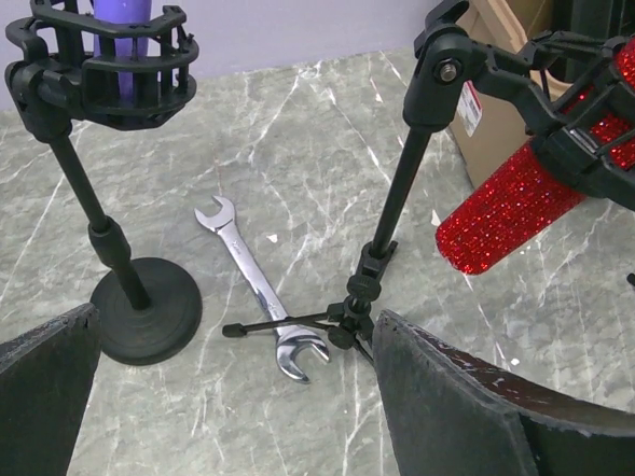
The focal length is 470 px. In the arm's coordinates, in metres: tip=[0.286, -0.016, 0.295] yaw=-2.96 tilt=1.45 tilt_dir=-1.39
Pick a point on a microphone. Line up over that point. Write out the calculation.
Microphone: at (521, 199)
Going straight down, the gripper lands at: (259, 460)
Gap right in the image ~ 0.137 m
Gap up in the image ~ 0.085 m
Image right, in the arm's axes = (cos(yaw), sin(yaw)) = (cos(-2.96), sin(-2.96)) = (-0.984, -0.181)
Image up, in the arm's axes = (-sin(yaw), cos(yaw)) = (0.181, -0.984)
Move = gap right * image right + gap up * image up = 0.137 * (-0.984, -0.181) + 0.085 * (0.181, -0.984) = (-0.119, -0.108) m
New position = tip + move = (0.286, -0.016) + (-0.119, -0.108) = (0.167, -0.124) m
Distance to move = sqrt((-0.119)**2 + (-0.108)**2) = 0.161 m
Lined up before moving (within 0.02 m)? 0.161 >= 0.02, so no
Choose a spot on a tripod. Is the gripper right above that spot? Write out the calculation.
Tripod: at (64, 83)
Going straight down, the gripper lands at: (259, 460)
Gap right in the image ~ -0.090 m
Gap up in the image ~ 0.129 m
Image right, in the arm's axes = (cos(yaw), sin(yaw)) = (cos(-2.96), sin(-2.96)) = (-0.984, -0.181)
Image up, in the arm's axes = (-sin(yaw), cos(yaw)) = (0.181, -0.984)
Move = gap right * image right + gap up * image up = -0.090 * (-0.984, -0.181) + 0.129 * (0.181, -0.984) = (0.112, -0.111) m
New position = tip + move = (0.286, -0.016) + (0.112, -0.111) = (0.398, -0.127) m
Distance to move = sqrt(0.112**2 + (-0.111)**2) = 0.158 m
Lined up (within 0.02 m)? 0.158 >= 0.02, so no
